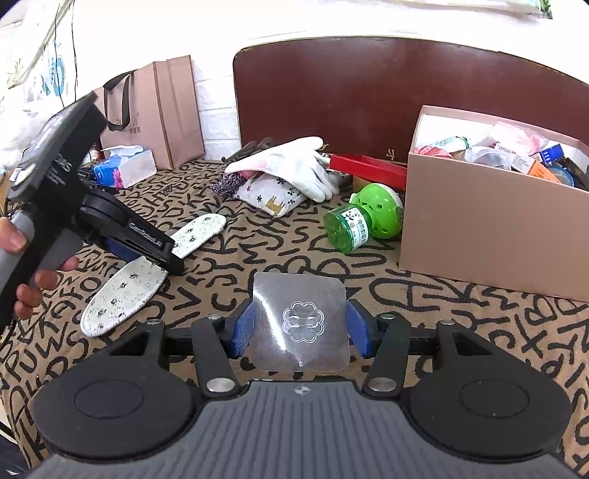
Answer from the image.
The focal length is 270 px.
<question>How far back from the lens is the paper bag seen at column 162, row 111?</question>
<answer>~478 mm</answer>
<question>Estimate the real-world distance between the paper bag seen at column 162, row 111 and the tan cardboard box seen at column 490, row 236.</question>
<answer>~594 mm</answer>
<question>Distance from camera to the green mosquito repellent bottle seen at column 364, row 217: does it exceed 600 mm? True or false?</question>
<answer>false</answer>
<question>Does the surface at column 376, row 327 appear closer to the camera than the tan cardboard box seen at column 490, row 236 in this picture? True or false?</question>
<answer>true</answer>
